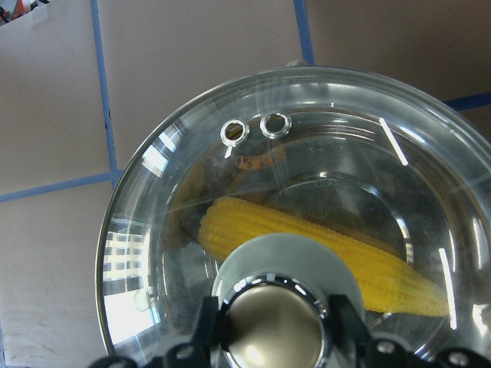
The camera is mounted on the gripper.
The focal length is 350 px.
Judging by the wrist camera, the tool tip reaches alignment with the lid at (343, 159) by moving up.
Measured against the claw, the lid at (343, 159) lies right.
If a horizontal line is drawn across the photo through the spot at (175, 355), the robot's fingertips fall above it.
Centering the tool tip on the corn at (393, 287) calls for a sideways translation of 7.7 centimetres right.
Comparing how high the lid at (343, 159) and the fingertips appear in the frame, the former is higher.
